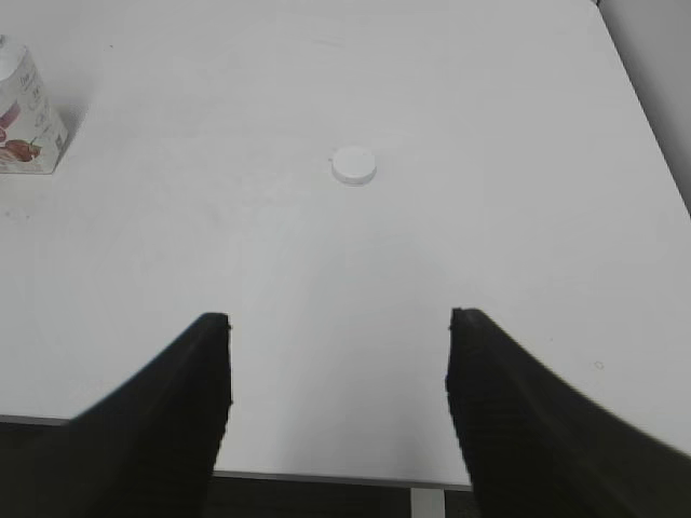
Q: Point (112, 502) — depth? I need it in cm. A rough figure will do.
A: 6 centimetres.
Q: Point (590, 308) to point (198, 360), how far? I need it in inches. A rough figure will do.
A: 15 inches.
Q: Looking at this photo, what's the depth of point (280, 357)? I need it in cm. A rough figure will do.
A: 36 centimetres.
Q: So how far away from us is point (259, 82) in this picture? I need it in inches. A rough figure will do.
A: 21 inches.
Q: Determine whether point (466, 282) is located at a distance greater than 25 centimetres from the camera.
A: Yes.
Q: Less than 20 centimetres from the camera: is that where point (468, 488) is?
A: No.
